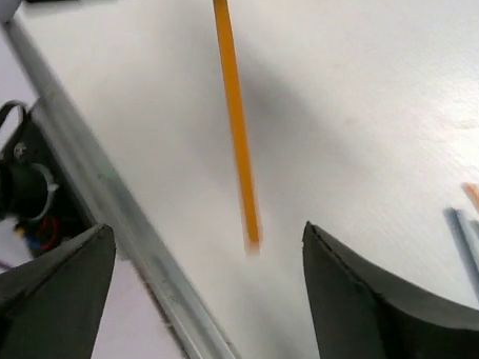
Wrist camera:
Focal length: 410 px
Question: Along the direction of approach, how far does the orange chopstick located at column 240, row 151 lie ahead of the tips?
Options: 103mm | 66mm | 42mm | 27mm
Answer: 42mm

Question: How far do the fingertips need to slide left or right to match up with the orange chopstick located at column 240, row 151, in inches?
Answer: 0.5in to the right.

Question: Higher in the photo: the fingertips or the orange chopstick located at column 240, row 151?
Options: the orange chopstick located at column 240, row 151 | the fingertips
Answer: the orange chopstick located at column 240, row 151

